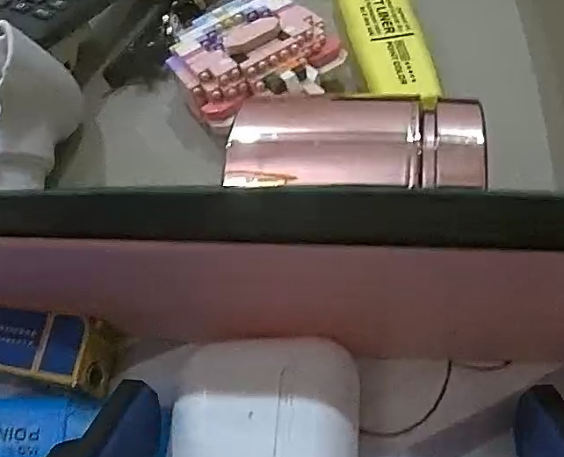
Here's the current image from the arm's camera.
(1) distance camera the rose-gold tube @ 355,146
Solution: 101 mm
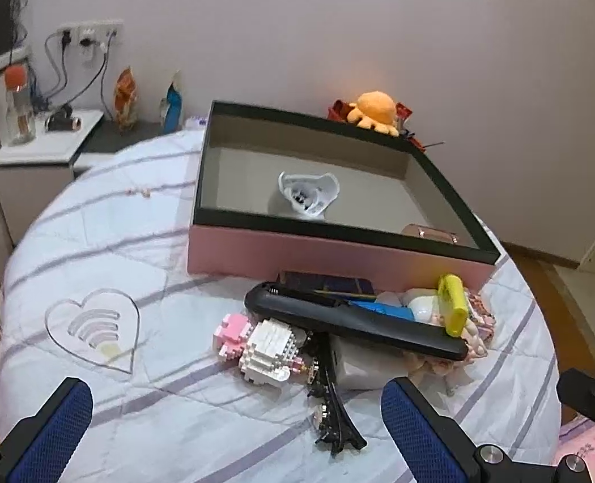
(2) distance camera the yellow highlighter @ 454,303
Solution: 213 mm
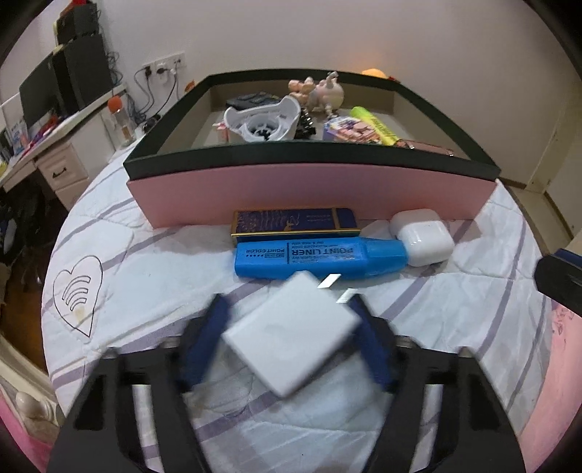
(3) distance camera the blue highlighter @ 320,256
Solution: 120 mm
